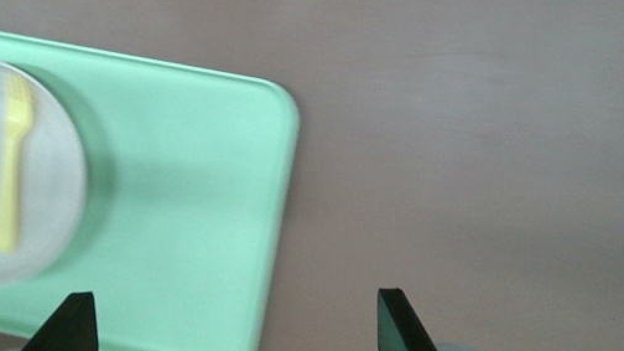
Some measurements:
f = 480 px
the tray at (181, 221) depth value: 419 millimeters
the tray at (181, 221) left/right of gripper: left
